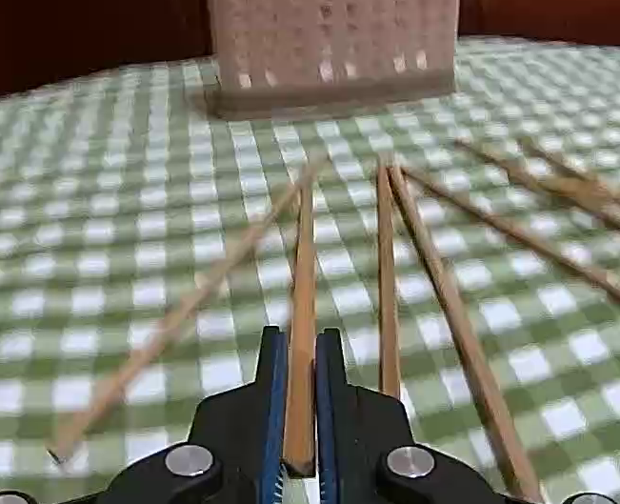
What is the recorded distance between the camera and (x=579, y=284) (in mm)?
250

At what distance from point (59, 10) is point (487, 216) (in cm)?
80.9

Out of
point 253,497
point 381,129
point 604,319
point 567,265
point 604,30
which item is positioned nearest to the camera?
point 253,497

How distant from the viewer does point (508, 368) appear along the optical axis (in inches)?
8.39

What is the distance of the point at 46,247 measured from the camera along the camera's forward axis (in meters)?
0.286

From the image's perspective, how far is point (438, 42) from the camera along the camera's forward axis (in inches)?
16.08

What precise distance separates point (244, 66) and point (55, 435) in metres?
0.277

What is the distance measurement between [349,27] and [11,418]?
12.53 inches

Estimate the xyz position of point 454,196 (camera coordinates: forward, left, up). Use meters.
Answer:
(0.310, -0.078, 0.029)

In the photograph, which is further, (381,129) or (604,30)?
(604,30)

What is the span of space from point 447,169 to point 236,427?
28.1 centimetres

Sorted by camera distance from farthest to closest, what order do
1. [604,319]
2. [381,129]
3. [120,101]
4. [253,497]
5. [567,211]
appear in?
[120,101] → [381,129] → [567,211] → [604,319] → [253,497]

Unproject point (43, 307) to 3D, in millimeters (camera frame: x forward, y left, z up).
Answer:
(247, 121, -27)

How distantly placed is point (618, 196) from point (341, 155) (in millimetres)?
172

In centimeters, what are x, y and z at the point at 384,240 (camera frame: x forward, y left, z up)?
(28.5, -3.6, 0.5)

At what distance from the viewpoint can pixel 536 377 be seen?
208 mm

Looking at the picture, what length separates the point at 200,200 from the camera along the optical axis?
32.1 cm

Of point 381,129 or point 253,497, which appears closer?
point 253,497

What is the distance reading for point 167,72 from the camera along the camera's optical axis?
50.8 cm

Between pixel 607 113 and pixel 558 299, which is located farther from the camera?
pixel 607 113

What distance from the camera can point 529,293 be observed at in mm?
246

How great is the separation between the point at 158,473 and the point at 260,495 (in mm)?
14

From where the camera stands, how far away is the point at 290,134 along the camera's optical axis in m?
0.387
